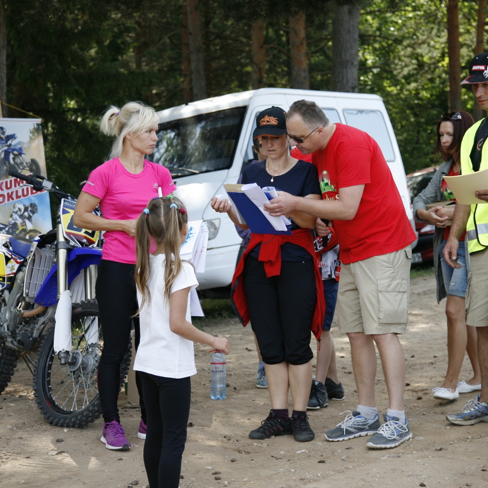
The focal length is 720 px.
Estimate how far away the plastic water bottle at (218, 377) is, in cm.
545.7
